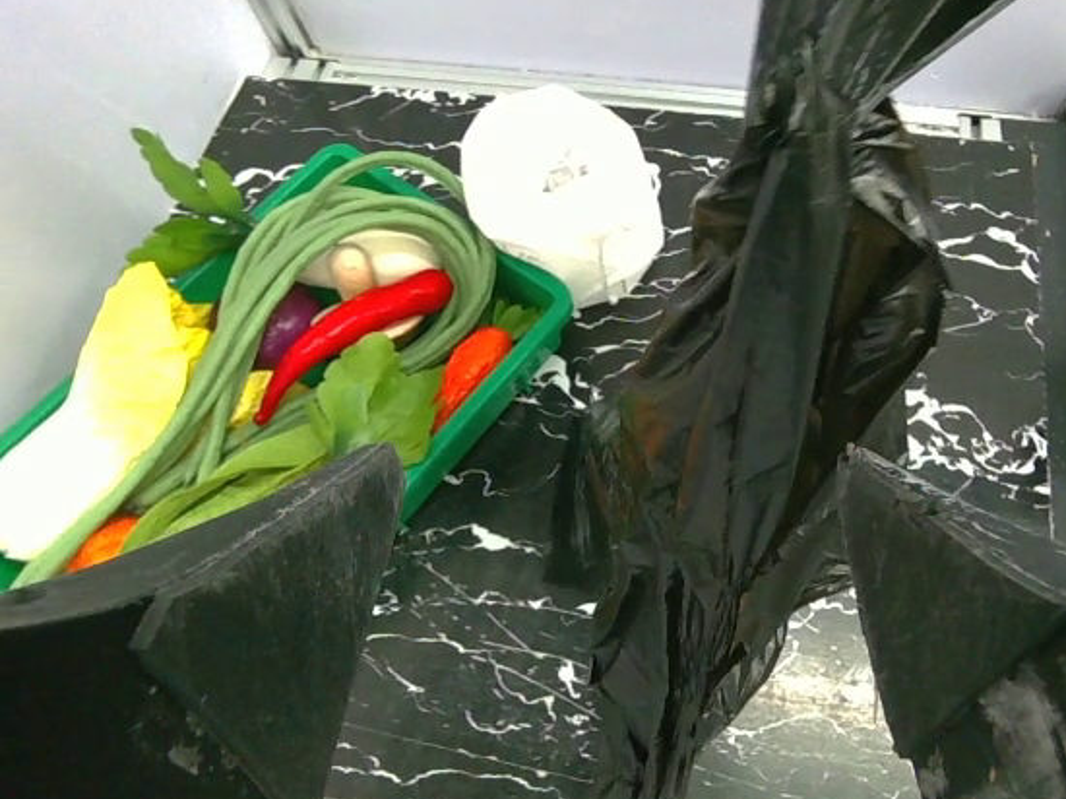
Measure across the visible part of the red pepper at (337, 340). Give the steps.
Real span ≈ 13.8 cm
Edge pixels: (268, 385), (443, 272)
Span in the image = √((443 - 268)² + (385 - 272)²) = 208 px
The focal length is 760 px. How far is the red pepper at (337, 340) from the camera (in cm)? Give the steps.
Distance = focal length × real span / span in the image = 760 × 13.8 / 208 = 50.4 cm
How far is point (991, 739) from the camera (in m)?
0.09
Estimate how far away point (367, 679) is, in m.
0.47
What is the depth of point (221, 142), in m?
0.67
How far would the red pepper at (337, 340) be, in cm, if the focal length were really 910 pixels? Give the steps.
Distance = focal length × real span / span in the image = 910 × 13.8 / 208 = 60.4 cm
